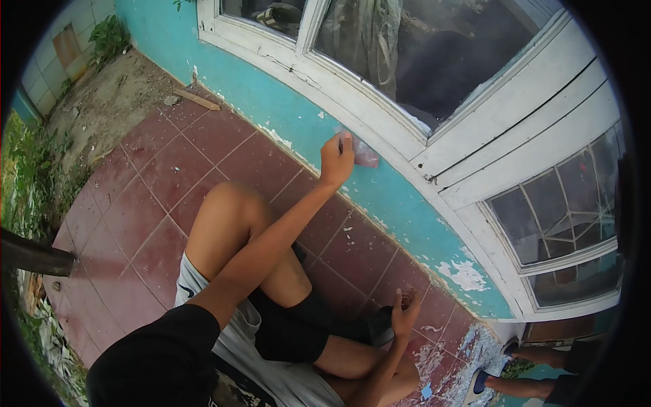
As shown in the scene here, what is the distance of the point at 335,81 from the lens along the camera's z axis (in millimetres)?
336

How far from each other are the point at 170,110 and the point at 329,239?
727mm

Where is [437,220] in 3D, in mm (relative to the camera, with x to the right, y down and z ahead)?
(291, 34, 428)

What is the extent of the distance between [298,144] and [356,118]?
0.766 feet

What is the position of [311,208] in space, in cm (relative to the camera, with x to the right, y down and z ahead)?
(-0.5, 0.5, 37.7)

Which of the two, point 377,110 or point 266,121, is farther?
point 266,121

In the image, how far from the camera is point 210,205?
1.102ft

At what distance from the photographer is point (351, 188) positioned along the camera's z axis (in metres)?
0.570

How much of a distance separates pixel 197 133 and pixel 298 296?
581 mm

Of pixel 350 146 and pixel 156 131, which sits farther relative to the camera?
pixel 156 131

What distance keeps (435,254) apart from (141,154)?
99.2cm

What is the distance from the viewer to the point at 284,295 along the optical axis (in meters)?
0.387

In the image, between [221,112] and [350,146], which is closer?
[350,146]

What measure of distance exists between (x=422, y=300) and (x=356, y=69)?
27.99 inches

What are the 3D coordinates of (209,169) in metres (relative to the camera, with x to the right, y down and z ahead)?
(-0.307, -0.108, 0.555)

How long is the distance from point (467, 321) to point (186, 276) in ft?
3.399

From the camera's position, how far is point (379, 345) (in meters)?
0.427

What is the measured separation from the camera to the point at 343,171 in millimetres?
382

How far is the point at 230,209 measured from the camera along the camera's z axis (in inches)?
13.28

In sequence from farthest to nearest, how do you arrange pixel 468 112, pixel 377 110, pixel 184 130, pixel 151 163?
pixel 184 130 > pixel 151 163 > pixel 377 110 > pixel 468 112

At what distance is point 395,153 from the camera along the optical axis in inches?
15.07

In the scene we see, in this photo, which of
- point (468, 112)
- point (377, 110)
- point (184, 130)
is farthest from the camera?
point (184, 130)

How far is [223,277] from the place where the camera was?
30.6cm
